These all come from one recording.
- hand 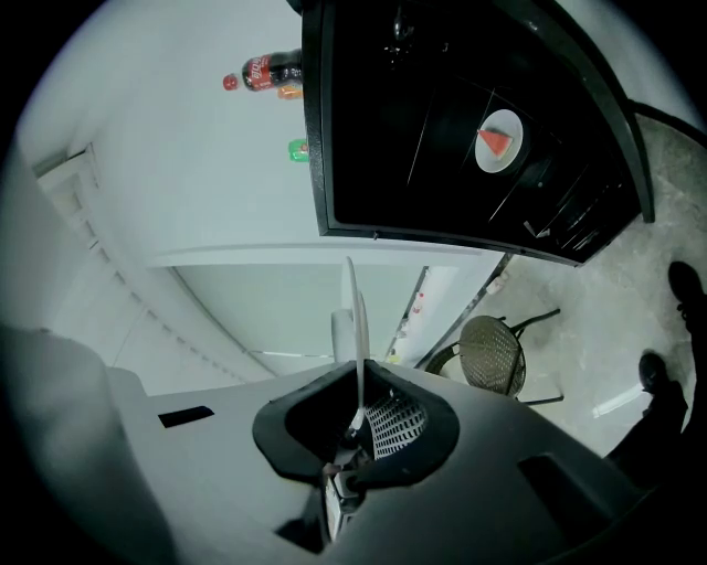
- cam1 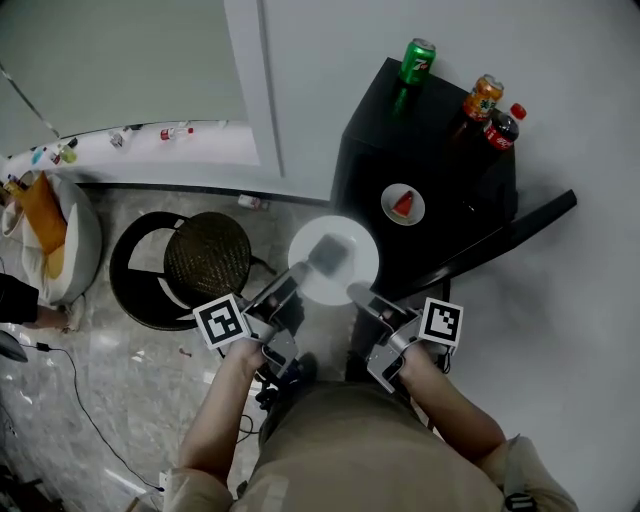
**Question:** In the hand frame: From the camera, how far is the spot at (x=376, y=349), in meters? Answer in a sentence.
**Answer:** The range from the camera to the spot at (x=376, y=349) is 1.96m.

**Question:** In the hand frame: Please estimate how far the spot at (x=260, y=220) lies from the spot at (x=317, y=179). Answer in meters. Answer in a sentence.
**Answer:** From the spot at (x=260, y=220) to the spot at (x=317, y=179) it is 0.58m.

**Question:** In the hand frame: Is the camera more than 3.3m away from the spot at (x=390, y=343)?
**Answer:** No

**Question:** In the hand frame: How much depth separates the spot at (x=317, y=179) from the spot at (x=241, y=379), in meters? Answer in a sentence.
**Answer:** The offset in depth of the spot at (x=241, y=379) relative to the spot at (x=317, y=179) is 1.99m.

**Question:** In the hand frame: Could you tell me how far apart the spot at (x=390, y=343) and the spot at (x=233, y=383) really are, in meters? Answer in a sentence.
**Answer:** The spot at (x=390, y=343) and the spot at (x=233, y=383) sit about 2.53m from each other.

